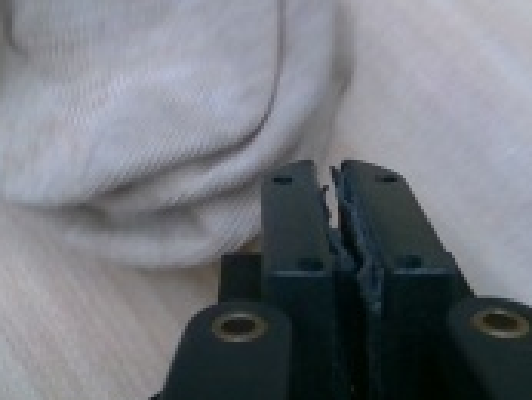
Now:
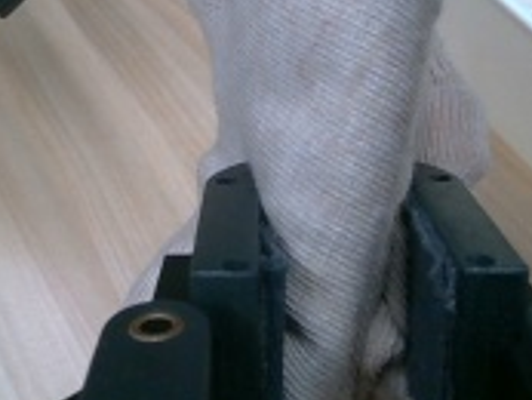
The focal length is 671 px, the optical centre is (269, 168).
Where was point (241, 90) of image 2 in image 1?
moved
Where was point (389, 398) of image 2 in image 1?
moved
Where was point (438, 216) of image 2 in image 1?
on the gripper
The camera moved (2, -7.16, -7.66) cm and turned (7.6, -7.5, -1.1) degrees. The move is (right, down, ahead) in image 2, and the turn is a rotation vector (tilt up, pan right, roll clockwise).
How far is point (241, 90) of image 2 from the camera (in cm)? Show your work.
Same point in image 1: it moved, so can't triangulate
Depth: about 9.1 cm
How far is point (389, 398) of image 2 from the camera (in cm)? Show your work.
Same point in image 1: it moved, so can't triangulate
Depth: about 9.1 cm
